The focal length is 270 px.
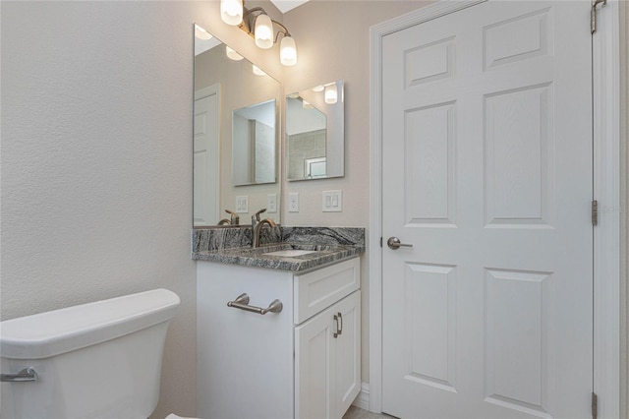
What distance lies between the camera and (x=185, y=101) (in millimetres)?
1231

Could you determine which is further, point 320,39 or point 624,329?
point 320,39

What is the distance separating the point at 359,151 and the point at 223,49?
0.90m

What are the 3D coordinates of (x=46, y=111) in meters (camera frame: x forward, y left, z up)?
(0.83, 0.81, 0.30)

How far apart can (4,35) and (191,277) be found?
98 centimetres

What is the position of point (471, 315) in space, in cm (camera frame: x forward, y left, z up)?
(129, -74, -50)

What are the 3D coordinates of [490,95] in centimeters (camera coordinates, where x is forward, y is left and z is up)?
(127, -82, 52)

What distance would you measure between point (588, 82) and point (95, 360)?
1936 millimetres

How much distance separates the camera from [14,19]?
78 centimetres

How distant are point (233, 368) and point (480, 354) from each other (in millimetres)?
1114

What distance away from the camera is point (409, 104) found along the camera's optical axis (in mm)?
1443

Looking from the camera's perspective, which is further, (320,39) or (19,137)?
(320,39)

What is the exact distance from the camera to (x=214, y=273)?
1.21 metres

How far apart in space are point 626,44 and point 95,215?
81.1 inches

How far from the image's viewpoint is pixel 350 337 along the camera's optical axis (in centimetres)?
141

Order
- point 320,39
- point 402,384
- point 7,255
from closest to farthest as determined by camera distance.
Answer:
point 7,255, point 402,384, point 320,39

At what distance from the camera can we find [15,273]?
2.55 ft

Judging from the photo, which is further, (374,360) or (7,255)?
(374,360)

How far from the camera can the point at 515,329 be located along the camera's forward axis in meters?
1.21

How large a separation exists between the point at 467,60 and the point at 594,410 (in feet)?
5.11

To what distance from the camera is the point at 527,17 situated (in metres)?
1.21

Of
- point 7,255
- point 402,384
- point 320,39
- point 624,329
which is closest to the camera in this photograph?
point 7,255

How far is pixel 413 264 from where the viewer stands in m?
1.43
